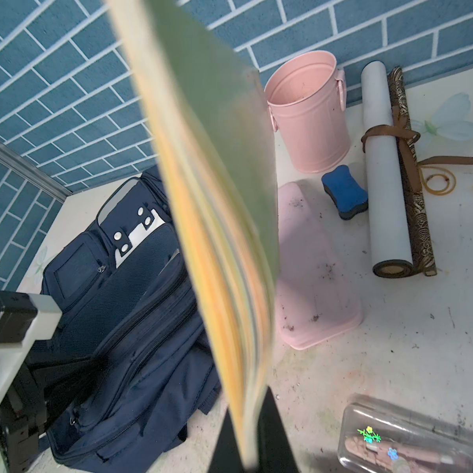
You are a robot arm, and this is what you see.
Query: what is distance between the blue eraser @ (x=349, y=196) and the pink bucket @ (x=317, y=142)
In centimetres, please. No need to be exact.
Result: About 9 cm apart.
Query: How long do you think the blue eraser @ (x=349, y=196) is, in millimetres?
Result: Probably 69 mm.
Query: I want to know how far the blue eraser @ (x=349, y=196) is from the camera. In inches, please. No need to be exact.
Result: It's 13 in away.
